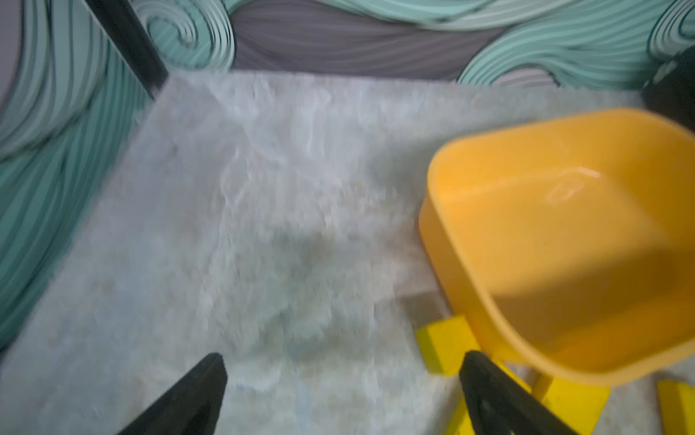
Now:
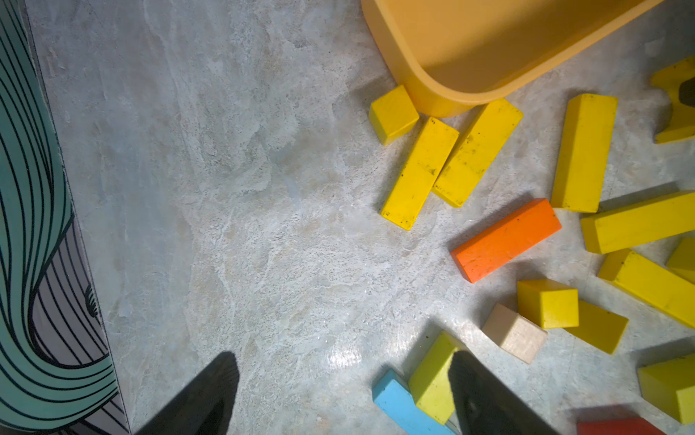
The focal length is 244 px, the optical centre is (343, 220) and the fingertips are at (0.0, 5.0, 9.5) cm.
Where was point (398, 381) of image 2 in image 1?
out of view
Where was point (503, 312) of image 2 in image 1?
out of view
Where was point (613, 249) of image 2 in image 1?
out of view
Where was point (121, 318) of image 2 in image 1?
out of view
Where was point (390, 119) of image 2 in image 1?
[449, 352]
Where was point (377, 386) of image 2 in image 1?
out of view
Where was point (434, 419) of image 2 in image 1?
out of view
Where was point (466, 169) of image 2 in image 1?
out of view
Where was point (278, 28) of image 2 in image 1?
[336, 219]
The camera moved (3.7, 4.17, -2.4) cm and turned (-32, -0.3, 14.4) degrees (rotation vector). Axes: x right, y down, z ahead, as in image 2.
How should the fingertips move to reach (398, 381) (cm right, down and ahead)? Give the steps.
Same point in image 1: out of view, so can't triangulate
Estimated depth ≈ 21.8 cm
Right of the camera ≈ 4.9 cm
Down from the camera ≈ 13.4 cm
From the fingertips = (right, down, depth) − fingertips = (4.9, 13.4, 21.8) − (0.0, 5.0, 9.5) = (4.9, 8.4, 12.3) cm
If I closed now, would that point be between the fingertips? no
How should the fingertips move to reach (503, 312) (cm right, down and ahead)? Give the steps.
Same point in image 1: out of view, so can't triangulate
Estimated depth ≈ 21.1 cm
Right of the camera ≈ 13.9 cm
Down from the camera ≈ 7.5 cm
From the fingertips = (right, down, depth) − fingertips = (13.9, 7.5, 21.1) − (0.0, 5.0, 9.5) = (13.9, 2.5, 11.6) cm
If I closed now, would that point be between the fingertips? no
